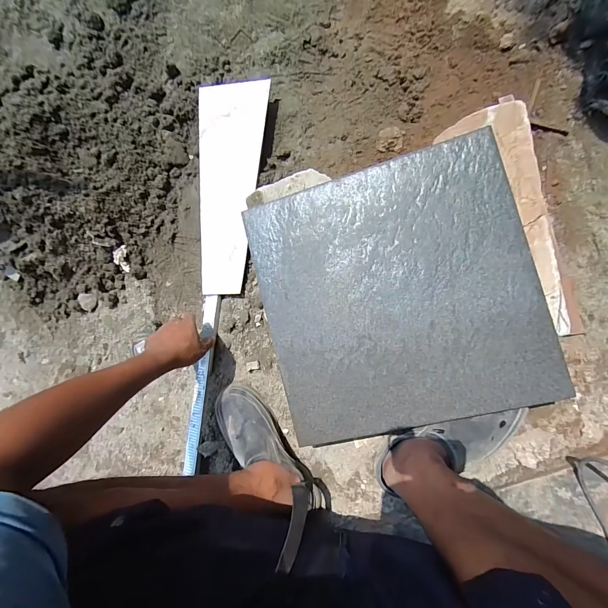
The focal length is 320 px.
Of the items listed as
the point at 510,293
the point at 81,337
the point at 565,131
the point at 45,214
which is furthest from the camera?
the point at 81,337

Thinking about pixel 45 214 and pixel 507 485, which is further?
pixel 45 214

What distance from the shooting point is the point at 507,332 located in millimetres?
447

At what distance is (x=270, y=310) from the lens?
51.7 centimetres

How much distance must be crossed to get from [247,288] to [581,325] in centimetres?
55.3

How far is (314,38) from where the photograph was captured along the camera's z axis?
0.617m

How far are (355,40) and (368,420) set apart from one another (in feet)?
2.276

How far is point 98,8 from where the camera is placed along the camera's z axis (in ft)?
2.446

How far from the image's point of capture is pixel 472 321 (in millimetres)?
456

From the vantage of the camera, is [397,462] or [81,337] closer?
[397,462]

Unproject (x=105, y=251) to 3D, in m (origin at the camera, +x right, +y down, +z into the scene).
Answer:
(-0.413, -0.108, 0.658)

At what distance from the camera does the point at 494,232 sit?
0.453m

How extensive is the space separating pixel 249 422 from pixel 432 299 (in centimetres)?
37.5

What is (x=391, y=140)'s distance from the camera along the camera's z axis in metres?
0.567

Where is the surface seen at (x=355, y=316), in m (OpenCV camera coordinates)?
(0.080, 0.019, 0.490)

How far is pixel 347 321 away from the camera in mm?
493

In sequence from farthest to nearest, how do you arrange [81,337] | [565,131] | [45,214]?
[81,337]
[45,214]
[565,131]

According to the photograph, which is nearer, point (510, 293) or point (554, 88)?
point (510, 293)

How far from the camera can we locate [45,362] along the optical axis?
717 mm

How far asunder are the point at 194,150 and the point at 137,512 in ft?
2.091

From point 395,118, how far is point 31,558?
70.7cm

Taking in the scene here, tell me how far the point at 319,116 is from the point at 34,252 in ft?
2.064

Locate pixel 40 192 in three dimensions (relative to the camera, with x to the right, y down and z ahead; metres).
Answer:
(-0.494, -0.210, 0.595)
